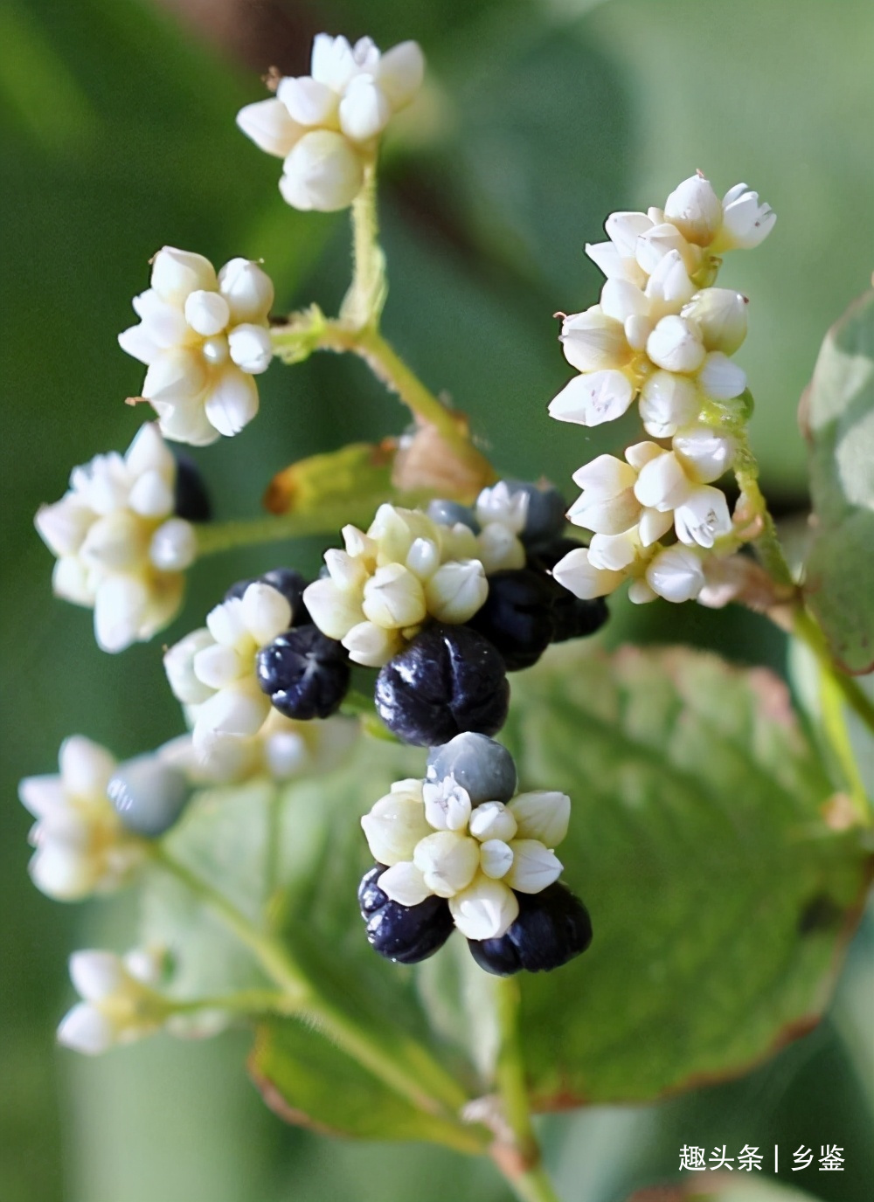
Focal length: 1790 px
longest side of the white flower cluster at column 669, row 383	19 millimetres
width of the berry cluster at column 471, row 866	10 millimetres
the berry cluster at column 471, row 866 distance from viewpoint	79 millimetres
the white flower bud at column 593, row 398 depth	77 millimetres
